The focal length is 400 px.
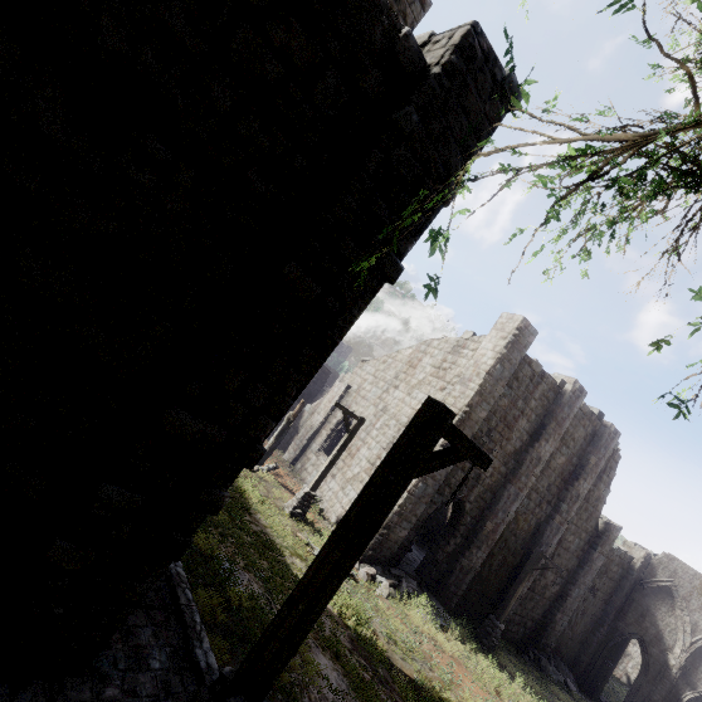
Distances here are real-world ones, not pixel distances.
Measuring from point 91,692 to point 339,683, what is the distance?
5759 millimetres

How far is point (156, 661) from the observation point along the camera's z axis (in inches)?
217

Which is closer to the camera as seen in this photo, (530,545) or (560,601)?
(530,545)

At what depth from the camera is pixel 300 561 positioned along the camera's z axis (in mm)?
12826

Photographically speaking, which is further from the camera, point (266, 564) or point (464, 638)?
point (464, 638)

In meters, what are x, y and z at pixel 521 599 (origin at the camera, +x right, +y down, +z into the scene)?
(8.86, 12.89, 20.82)

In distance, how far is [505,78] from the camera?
5338mm

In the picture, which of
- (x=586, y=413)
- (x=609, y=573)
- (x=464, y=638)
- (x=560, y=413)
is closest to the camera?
(x=464, y=638)

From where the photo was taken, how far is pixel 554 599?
2278cm

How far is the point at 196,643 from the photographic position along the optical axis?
6045 millimetres

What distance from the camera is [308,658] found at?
8577mm

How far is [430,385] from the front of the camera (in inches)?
775

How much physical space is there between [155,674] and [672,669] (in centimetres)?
3159

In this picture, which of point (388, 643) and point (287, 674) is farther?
point (388, 643)

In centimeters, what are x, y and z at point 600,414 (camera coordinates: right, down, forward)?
(1337, 344, 2108)

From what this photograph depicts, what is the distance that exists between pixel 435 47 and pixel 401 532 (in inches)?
644

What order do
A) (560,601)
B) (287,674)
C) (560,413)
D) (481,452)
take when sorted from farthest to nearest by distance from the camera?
(560,601) > (560,413) > (287,674) > (481,452)

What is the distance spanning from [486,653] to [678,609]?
55.6 ft

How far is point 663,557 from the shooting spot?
25.1 m

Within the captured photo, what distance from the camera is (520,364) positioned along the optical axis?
18.2m

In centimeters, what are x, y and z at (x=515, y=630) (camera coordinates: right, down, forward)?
(892, 1518, 2183)

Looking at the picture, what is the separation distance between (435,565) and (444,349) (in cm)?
1007

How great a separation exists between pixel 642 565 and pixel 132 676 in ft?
101
